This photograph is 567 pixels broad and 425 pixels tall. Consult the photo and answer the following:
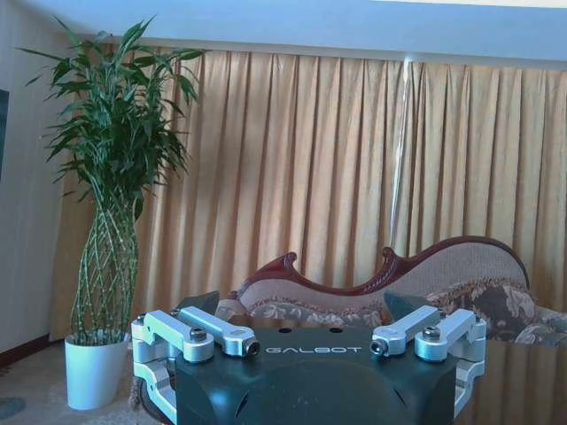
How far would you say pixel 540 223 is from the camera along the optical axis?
99.96 inches

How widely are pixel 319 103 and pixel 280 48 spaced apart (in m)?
0.489

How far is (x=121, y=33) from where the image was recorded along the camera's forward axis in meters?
2.403

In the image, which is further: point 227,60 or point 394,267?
point 227,60

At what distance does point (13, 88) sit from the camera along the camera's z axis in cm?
216.9

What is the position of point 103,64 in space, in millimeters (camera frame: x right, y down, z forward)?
(-991, -832, 1885)

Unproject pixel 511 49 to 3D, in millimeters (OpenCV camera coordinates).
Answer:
(1443, -1069, 2206)

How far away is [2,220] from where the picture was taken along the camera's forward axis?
216.6cm

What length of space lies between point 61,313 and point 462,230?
306.1cm

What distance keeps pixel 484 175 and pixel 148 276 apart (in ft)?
8.549

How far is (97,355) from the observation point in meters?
1.824

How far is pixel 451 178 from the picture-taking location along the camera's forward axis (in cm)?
258.3

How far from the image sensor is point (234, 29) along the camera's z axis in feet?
7.379

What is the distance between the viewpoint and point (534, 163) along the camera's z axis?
100.00 inches

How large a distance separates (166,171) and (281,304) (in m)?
1.470

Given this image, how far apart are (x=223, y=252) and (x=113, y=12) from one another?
5.657ft

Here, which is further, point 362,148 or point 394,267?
point 362,148

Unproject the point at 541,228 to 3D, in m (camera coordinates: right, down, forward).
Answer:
(1.880, 0.089, 2.536)

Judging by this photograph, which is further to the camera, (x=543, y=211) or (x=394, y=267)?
(x=543, y=211)

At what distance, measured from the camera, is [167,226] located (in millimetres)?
2638

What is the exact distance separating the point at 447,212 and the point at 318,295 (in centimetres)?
127.2
